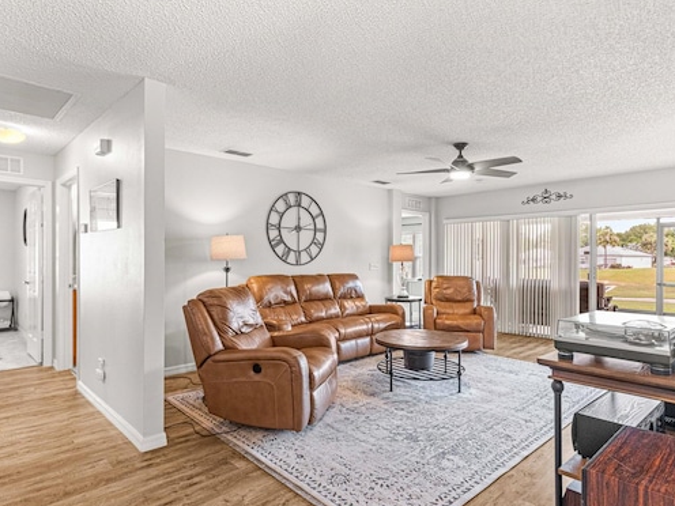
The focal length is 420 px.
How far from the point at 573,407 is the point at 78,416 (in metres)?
4.09

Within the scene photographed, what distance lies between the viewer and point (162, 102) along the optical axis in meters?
2.96

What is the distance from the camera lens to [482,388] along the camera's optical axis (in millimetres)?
3987

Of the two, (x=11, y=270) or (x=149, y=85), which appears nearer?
(x=149, y=85)

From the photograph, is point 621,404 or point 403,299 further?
point 403,299

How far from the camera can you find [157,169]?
9.51 ft

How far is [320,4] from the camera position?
202 centimetres

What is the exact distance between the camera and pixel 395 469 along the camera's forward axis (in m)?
2.49

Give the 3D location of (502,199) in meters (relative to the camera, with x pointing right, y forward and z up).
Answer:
(2.79, 7.10, 0.90)

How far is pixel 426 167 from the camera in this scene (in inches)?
225

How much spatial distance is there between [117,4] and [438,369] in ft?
13.4

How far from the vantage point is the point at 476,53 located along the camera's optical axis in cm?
249

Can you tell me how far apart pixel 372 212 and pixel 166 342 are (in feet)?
12.4

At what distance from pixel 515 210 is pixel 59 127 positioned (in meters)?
6.23

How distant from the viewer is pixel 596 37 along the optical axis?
7.52ft

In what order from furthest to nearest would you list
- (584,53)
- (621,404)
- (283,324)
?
(283,324)
(584,53)
(621,404)

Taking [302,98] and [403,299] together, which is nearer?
[302,98]

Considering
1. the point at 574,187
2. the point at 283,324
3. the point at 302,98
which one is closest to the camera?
the point at 302,98

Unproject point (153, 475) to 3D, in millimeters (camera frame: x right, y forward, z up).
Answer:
(-1081, 2490, -1308)

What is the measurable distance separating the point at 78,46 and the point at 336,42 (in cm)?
146

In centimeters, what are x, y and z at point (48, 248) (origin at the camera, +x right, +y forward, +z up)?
(-328, 488, 5)

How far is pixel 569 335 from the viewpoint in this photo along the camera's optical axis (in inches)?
69.9

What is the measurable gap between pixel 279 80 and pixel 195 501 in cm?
259
